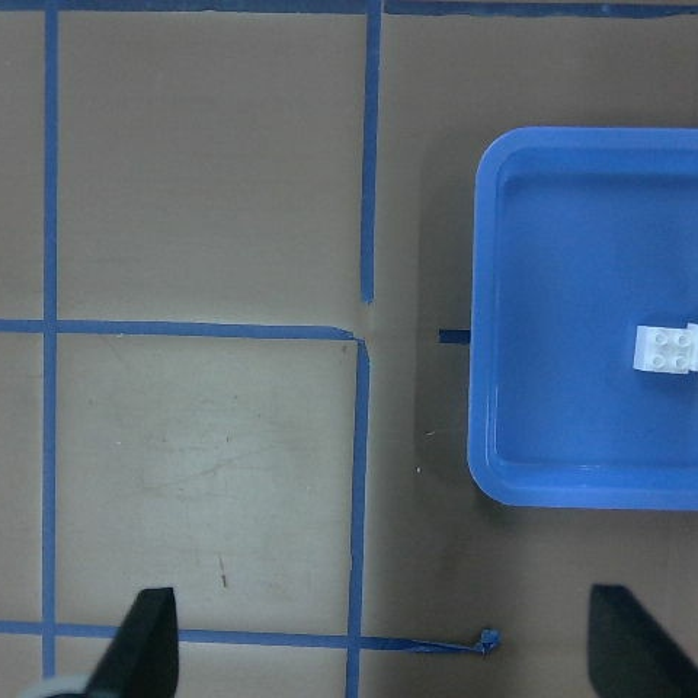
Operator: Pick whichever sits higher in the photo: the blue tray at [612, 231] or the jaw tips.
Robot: The blue tray at [612, 231]
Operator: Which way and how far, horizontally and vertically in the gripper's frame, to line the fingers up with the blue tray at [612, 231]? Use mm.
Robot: Right by 190mm, up by 107mm
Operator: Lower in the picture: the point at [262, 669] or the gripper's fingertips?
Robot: The point at [262, 669]
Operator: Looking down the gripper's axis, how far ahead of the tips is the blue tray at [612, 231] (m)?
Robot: 0.353m
